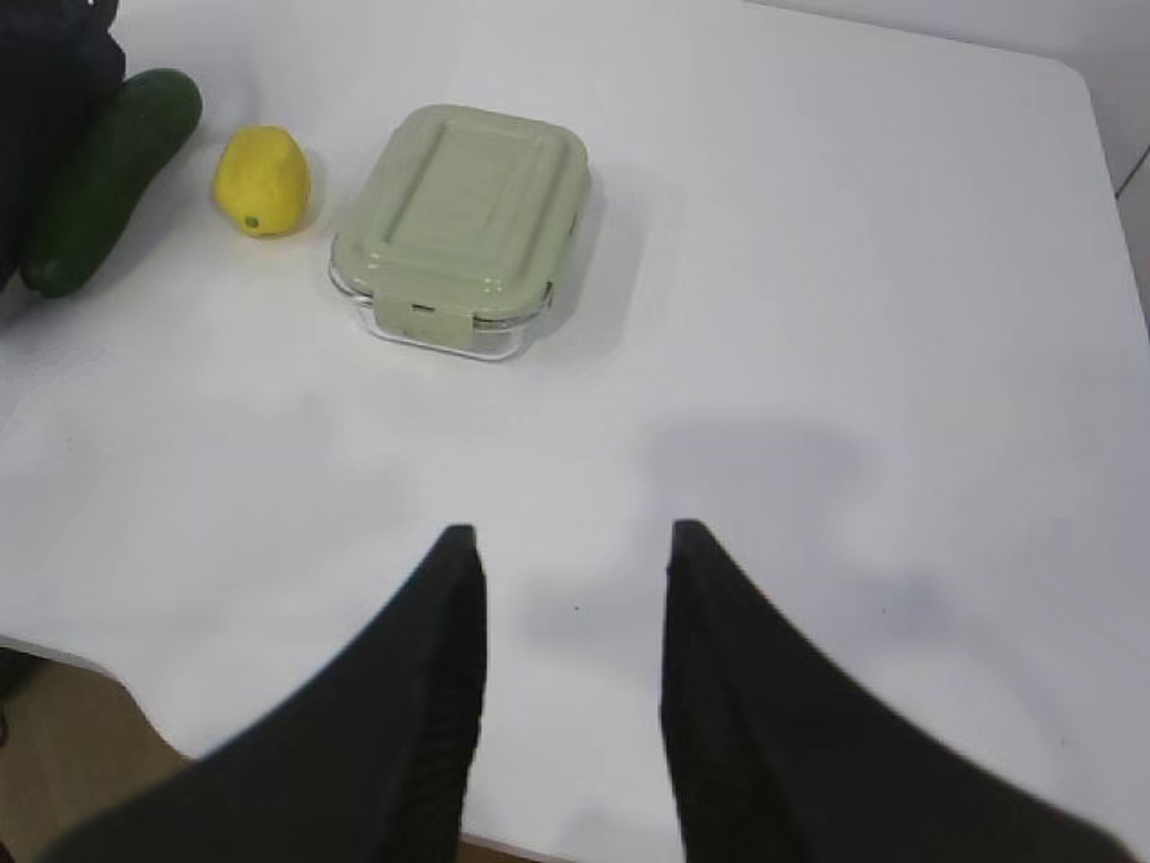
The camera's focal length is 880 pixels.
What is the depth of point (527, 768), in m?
0.33
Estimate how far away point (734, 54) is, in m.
0.60
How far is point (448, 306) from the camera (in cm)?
39.8
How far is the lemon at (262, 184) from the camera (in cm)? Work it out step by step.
Actual size ≈ 5.5 cm
Opposite edges: (262, 126), (262, 236)
Apparent size = 236 - 126 = 110 px
Distance from the camera = focal length * actual size / apparent size = 880 * 5.5 / 110 = 44.0 cm
